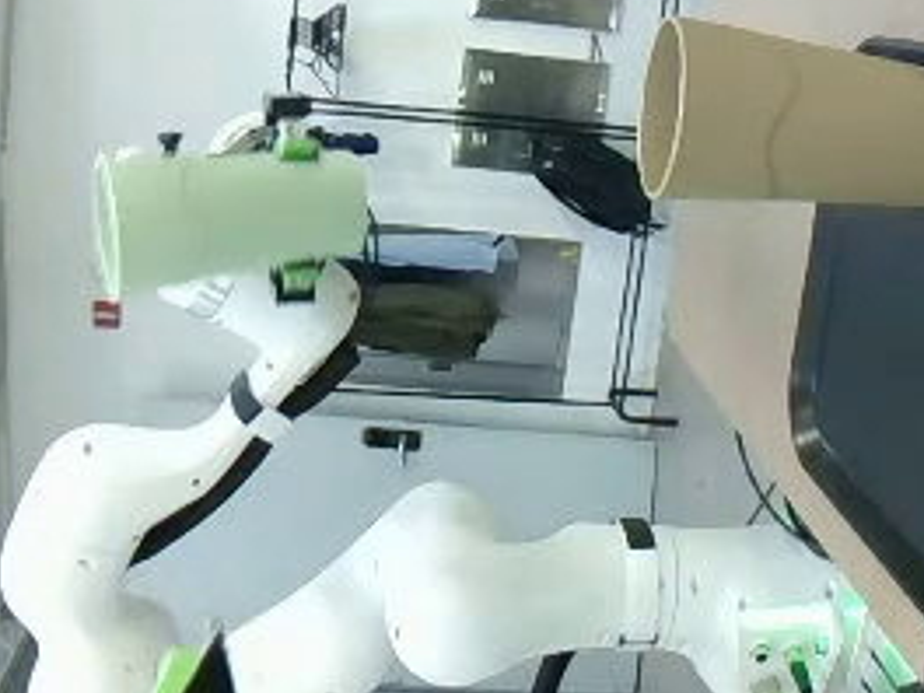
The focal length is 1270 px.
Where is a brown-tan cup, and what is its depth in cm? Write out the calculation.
Location: (754, 113)
Edges: (814, 202), (820, 45)
Span in pixels = √((820 - 814)² + (202 - 45)²) = 157 px
Real span ≈ 7.3 cm
Distance from the camera = focal length · real span / span in pixels = 1270 · 7.3 / 157 = 59.1 cm
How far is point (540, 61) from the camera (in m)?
4.292
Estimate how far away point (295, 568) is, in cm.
451.5
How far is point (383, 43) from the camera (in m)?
4.217
